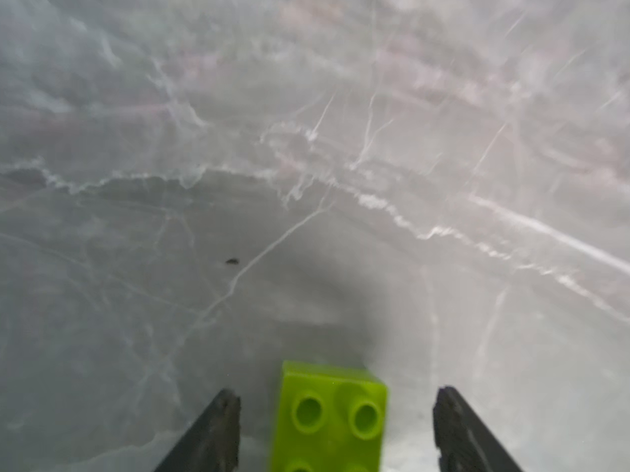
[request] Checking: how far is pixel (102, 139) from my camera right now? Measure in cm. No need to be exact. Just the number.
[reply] 12
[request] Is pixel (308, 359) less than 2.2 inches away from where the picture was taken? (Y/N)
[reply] N
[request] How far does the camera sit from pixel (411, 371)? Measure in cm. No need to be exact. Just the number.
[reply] 12
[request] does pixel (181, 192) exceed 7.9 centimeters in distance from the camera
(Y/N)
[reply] Y
